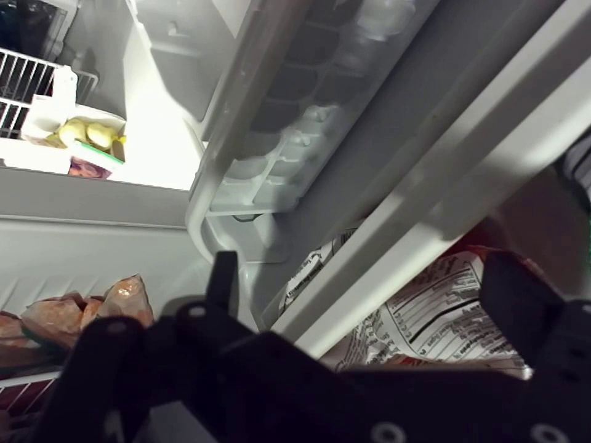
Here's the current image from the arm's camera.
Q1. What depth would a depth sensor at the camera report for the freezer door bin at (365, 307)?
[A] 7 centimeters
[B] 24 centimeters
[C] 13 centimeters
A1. B

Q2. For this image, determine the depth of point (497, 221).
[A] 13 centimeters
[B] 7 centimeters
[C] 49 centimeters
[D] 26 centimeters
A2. D

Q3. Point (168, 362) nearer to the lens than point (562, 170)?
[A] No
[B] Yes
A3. B

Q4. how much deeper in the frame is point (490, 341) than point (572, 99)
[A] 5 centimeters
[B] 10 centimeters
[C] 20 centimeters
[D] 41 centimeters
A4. A

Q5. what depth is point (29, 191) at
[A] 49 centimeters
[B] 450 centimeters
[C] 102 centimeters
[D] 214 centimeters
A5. A

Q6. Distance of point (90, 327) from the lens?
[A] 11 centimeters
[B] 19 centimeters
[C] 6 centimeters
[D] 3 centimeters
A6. A

